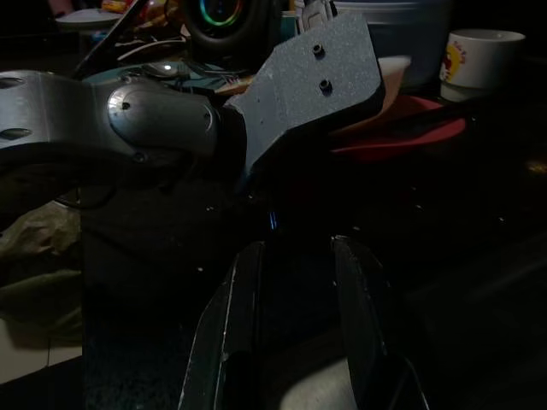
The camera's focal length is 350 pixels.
**in the picture how much farther away the spot at pixel x=144, y=207 is than the spot at pixel x=305, y=77
(Unit: cm) A rough figure will do. Just the number.**
9

**Depth of the spot at pixel x=235, y=275 from the viewer (cm)? A rough figure will do. Just the number.**
8

**Work out how far the spot at pixel x=452, y=40 is from the camera's viewpoint. (Unit: cm) A rough figure will do. Just the number.**
47

**depth from camera for the spot at pixel x=117, y=202
(Unit: cm) A rough figure will do. Just the number.**
28

**I'd like to know the distance between the spot at pixel x=305, y=77 and the spot at pixel x=41, y=320. (Unit: cm) A rough figure will do. Just the number.**
96

**Is the spot at pixel x=41, y=320 or is the spot at pixel x=166, y=349 the farther one from the camera?**
spot at pixel x=41, y=320

